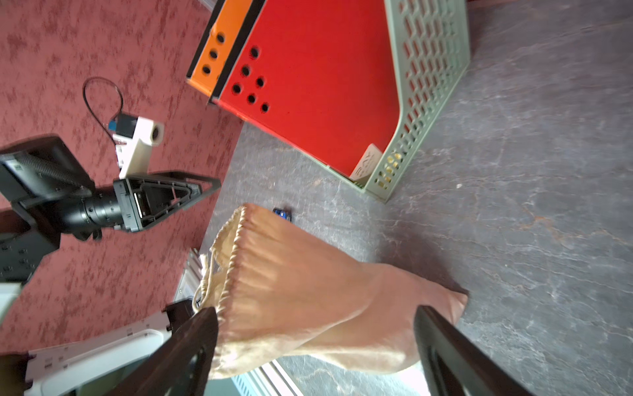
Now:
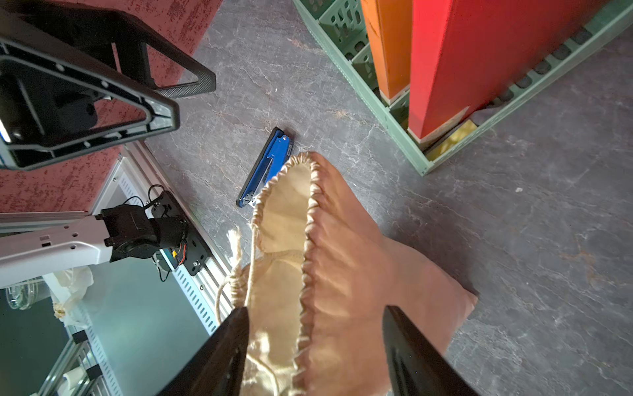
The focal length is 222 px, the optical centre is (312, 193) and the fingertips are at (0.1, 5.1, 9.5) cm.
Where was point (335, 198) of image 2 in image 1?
[262, 222]
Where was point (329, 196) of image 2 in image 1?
[256, 221]
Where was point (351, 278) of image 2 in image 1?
[278, 269]
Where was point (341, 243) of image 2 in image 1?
[270, 250]
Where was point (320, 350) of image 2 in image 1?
[245, 301]
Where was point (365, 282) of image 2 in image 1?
[295, 275]
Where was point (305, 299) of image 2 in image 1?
[230, 274]
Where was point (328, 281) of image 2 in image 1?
[252, 268]
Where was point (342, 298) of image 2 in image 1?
[266, 280]
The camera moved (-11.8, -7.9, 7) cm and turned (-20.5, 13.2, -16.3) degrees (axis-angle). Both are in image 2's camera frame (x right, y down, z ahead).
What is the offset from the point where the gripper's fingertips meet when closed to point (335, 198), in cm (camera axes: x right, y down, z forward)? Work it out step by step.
Match in image 1: (262, 222)
Lens distortion: small
Corrected for the turn = (262, 222) rotated by (20.5, -13.2, 16.3) degrees = (207, 116)
Disparity in x = 207 - 335 = -128 px
Pixels from centre = 207 - 312 = -105 px
Depth = (focal length · move right - pixels from centre · move ahead) / disparity = (222 · (-11.8) - (-105) · 7) / (-128) = (-2619.6 - (-735)) / (-128) = -1884.6 / (-128) = 14.7 cm
Right of the camera = (x - centre x) · depth / focal length = (335 - 312) · 14.7 / 222 = 1.5 cm
Down from the camera = (y - centre y) · depth / focal length = (198 - 193) · 14.7 / 222 = 0.3 cm
Offset = (right, down, depth) - fingertips = (1.5, 0.3, 14.7) - (0.1, 5.1, 9.5) = (1.4, -4.8, 5.2) cm
Is that point where the fingertips would close? no
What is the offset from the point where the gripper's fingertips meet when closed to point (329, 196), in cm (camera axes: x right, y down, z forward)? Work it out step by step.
Match in image 1: (256, 221)
Lens distortion: small
Corrected for the turn = (256, 221) rotated by (20.5, -13.2, 16.3) degrees = (200, 113)
Disparity in x = 200 - 329 = -129 px
Pixels from centre = 200 - 312 = -112 px
Depth = (focal length · move right - pixels from centre · move ahead) / disparity = (222 · (-11.8) - (-112) · 7) / (-129) = (-2619.6 - (-784)) / (-129) = -1835.6 / (-129) = 14.2 cm
Right of the camera = (x - centre x) · depth / focal length = (329 - 312) · 14.2 / 222 = 1.1 cm
Down from the camera = (y - centre y) · depth / focal length = (196 - 193) · 14.2 / 222 = 0.2 cm
Offset = (right, down, depth) - fingertips = (1.1, 0.2, 14.2) - (0.1, 5.1, 9.5) = (1.0, -4.9, 4.7) cm
Is that point where the fingertips would close? no
